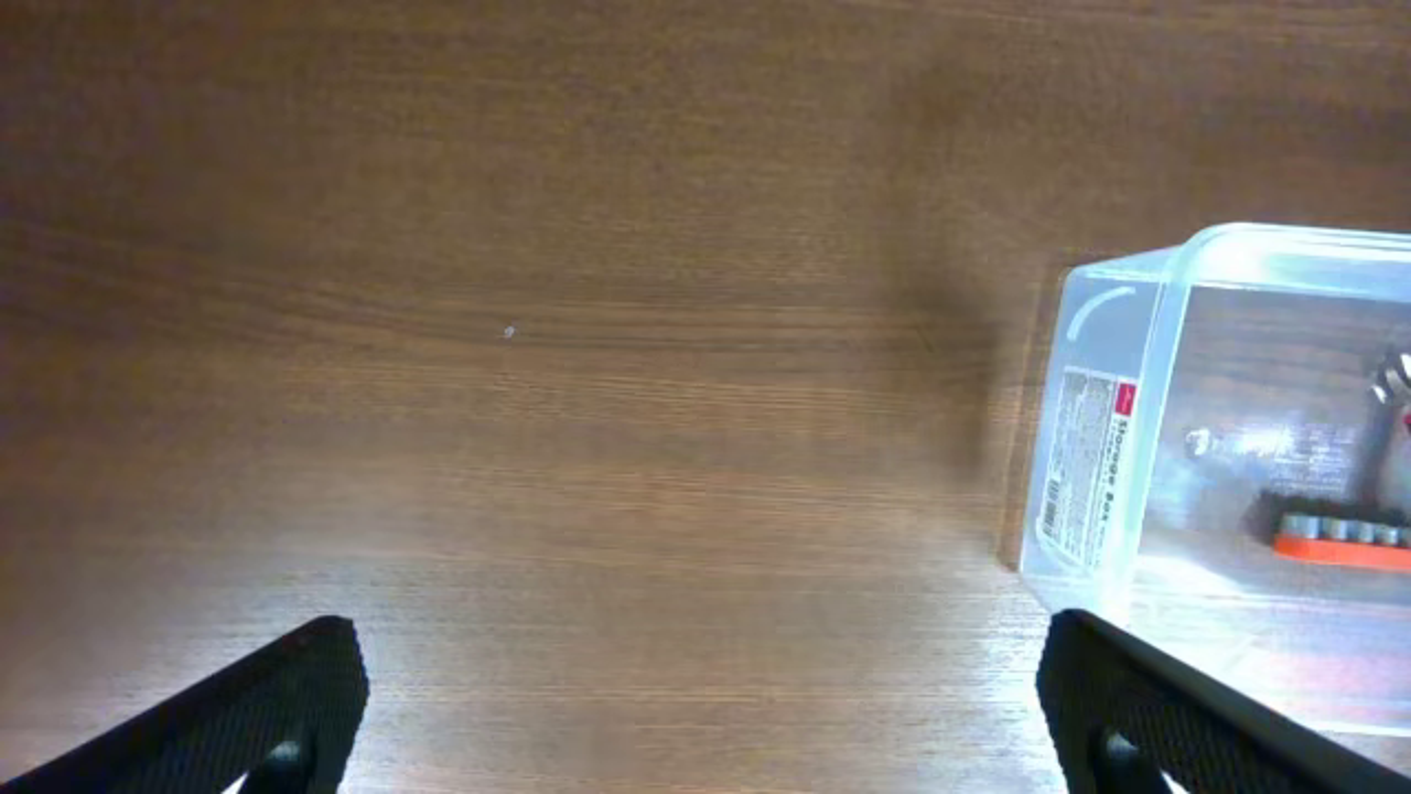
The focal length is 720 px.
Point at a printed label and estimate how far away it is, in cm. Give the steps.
Position in the image: (1085, 481)
Edge pixels: (1071, 561), (1102, 373)
Size in the image = sqrt((1102 - 1071)^2 + (561 - 373)^2) = 191 px
True size ≈ 7.9 cm
Distance = focal length * true size / size in the image = 720 * 7.9 / 191 = 29.8 cm
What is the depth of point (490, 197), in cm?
33.6
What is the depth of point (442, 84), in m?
0.33
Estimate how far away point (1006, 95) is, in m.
0.34
